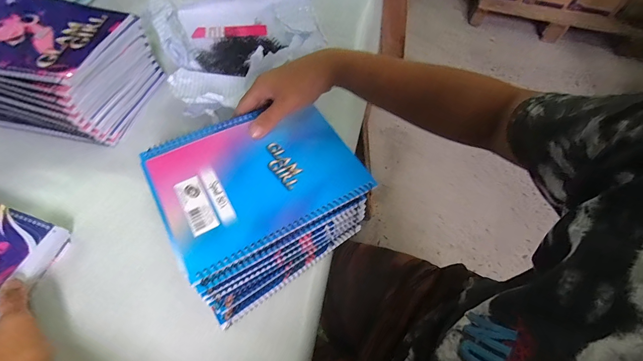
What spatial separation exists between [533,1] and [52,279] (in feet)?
8.466

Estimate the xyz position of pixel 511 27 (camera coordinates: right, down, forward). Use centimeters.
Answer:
(125.5, -101.0, 200.0)

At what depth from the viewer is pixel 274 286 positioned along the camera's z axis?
34.2cm

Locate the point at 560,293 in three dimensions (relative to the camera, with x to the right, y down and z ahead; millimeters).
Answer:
(148, 71, 189)

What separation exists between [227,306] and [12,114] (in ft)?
1.376

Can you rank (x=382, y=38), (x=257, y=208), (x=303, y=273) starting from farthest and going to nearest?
(x=382, y=38)
(x=303, y=273)
(x=257, y=208)

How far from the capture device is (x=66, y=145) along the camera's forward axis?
441mm

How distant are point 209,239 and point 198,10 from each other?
46.0 centimetres

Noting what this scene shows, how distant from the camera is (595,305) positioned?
0.175 m

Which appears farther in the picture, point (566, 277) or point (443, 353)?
point (443, 353)

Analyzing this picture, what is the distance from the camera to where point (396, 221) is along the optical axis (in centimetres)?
127.9

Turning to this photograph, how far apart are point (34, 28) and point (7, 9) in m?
0.066

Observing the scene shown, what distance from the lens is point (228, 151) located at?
1.079 ft

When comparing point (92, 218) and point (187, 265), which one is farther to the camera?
point (92, 218)

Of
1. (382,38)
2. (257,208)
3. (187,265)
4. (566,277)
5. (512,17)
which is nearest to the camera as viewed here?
(566,277)

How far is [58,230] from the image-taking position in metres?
0.355

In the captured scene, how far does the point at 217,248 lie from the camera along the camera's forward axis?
0.272 m

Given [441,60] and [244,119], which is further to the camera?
[441,60]

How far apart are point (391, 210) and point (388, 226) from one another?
0.234ft

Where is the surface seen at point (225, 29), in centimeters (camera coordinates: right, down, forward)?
(-17.9, -28.2, 56.8)

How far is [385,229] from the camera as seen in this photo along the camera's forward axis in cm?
126.1

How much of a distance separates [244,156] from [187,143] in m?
0.073

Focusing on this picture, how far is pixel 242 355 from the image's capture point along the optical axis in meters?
0.311
